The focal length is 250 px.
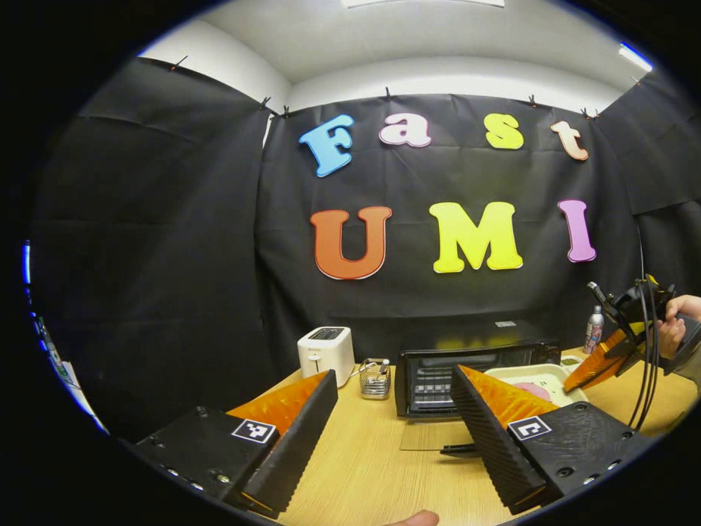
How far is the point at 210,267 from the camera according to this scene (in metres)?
0.745

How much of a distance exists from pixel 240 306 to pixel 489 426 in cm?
90.2

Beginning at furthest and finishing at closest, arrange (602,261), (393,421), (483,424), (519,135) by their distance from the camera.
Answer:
(519,135) > (602,261) > (393,421) > (483,424)

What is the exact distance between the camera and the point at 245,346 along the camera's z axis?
81.1 centimetres

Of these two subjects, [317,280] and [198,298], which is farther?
[317,280]

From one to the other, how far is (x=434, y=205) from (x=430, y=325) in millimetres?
512

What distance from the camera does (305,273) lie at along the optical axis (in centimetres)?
92.8

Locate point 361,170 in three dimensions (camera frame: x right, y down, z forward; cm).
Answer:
(3.3, -42.8, 92.0)

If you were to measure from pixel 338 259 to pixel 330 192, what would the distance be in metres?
0.309

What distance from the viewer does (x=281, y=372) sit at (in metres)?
0.939

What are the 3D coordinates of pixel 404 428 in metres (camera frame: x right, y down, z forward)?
(0.089, 0.377, 0.370)

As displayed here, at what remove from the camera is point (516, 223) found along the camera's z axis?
761 millimetres

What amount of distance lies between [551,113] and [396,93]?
832 mm

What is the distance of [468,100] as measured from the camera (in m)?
0.813

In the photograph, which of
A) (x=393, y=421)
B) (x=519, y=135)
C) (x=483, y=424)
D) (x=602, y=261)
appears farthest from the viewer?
(x=519, y=135)

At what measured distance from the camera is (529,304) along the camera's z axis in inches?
27.69

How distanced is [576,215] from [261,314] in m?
1.371

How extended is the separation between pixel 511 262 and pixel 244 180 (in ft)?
3.636

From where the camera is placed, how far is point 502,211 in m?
0.783

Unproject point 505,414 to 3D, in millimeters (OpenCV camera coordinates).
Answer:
(62, 74, 68)

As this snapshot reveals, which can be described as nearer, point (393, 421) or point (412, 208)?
point (393, 421)

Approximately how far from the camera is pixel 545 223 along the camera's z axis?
71.2 cm

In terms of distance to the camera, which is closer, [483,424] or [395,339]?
[483,424]
